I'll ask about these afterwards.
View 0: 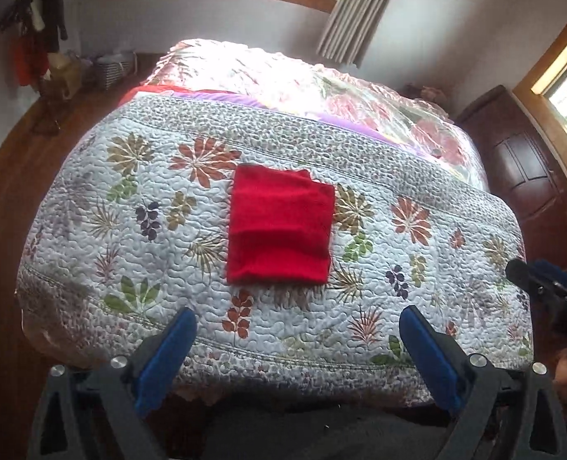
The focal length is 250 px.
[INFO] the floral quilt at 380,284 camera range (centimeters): 29.0
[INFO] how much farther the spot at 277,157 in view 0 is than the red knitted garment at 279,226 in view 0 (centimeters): 6.0
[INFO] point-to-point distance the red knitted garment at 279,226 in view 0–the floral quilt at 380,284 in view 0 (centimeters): 14.3
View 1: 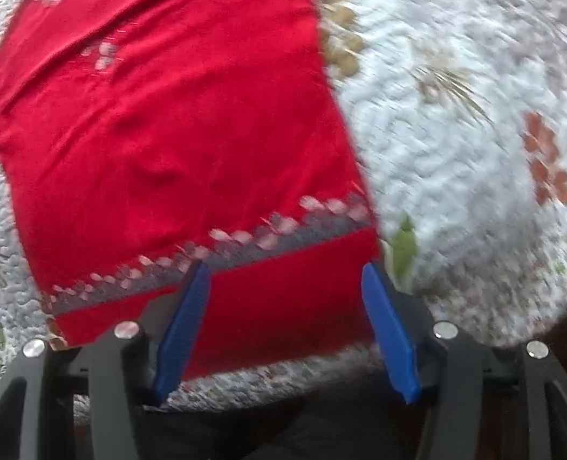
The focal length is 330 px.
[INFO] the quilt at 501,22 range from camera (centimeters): 22.6
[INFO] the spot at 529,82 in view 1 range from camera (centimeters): 23.2
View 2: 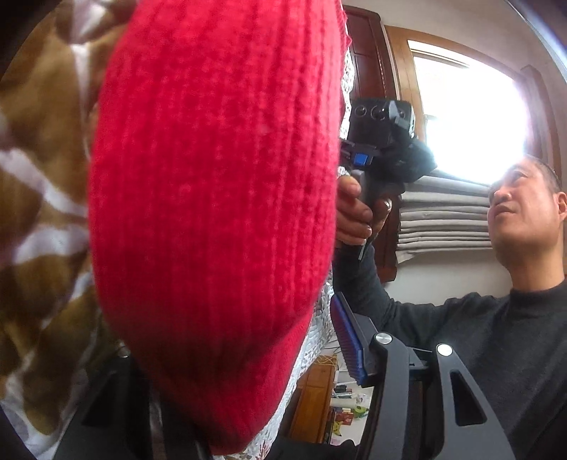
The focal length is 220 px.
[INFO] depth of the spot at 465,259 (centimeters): 106.8
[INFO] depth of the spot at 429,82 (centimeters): 91.7
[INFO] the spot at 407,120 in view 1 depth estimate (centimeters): 23.3
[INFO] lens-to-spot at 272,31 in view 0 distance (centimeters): 158.1
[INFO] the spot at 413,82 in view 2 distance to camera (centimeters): 90.5
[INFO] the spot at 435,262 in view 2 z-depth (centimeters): 111.1
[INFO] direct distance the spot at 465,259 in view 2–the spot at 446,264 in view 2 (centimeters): 17.8
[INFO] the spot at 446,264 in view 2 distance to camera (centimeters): 109.8
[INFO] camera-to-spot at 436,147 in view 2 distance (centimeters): 105.5
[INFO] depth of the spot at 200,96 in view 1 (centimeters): 25.6
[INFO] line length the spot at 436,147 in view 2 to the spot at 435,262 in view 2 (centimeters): 74.0
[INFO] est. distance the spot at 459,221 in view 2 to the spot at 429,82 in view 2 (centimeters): 95.1
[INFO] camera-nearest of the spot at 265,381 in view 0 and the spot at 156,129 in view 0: spot at 265,381 in view 0
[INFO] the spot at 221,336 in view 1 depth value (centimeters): 29.3
